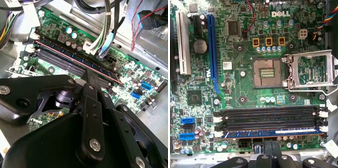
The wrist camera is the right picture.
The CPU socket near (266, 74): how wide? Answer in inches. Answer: 1.6 inches or so.
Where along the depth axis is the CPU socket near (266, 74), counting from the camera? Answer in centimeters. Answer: Somewhere near 23.2 centimeters.
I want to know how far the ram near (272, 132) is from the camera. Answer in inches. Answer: It's roughly 8.6 inches from the lens.
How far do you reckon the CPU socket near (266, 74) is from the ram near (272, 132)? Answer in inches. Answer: About 3.3 inches apart.
